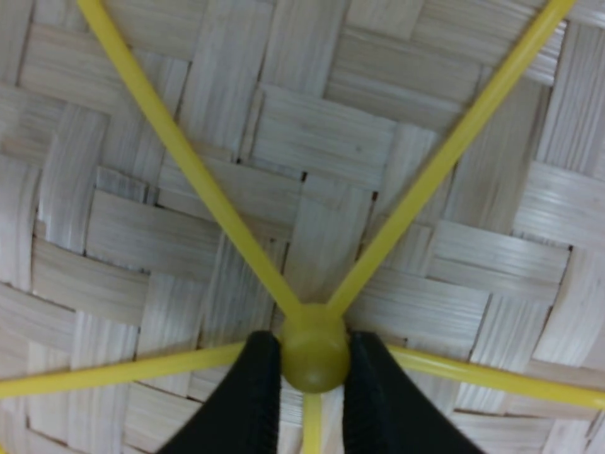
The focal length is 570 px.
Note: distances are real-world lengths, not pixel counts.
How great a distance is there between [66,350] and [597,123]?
12.2 centimetres

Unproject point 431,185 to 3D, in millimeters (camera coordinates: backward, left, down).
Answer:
(-113, -26, -8)

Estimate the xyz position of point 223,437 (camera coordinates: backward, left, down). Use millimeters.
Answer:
(-77, 11, 28)

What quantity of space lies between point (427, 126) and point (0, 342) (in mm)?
107

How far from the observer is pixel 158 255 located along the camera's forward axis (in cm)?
12.0

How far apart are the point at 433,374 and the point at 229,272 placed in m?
0.049

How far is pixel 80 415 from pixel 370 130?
9.2 centimetres

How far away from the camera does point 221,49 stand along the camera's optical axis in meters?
0.111

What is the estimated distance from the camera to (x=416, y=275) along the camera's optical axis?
0.393ft

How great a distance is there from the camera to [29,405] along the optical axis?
0.133m

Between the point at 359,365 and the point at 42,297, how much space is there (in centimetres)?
7.3

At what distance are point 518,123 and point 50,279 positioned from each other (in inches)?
4.07

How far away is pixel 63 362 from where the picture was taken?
0.426ft

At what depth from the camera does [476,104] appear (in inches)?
4.32

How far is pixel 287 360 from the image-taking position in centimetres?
10.9

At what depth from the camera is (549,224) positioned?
0.383 ft

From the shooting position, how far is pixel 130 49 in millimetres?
113

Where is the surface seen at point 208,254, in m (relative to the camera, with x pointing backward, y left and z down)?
(-0.121, 0.020, 0.006)
